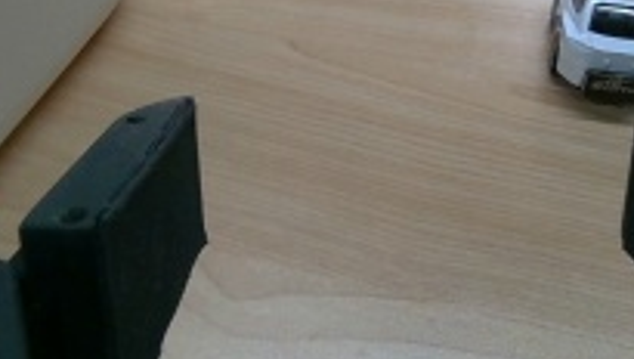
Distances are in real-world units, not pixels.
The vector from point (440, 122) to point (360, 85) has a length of 0.04 m.
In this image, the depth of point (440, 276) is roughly 0.21 m.
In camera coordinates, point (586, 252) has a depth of 0.21 m.
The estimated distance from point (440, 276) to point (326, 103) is 0.08 m.
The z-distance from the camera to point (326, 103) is 0.25 m.
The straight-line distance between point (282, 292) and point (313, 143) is 0.06 m.
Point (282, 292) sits 0.21 m from the camera.
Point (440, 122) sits 0.24 m from the camera.
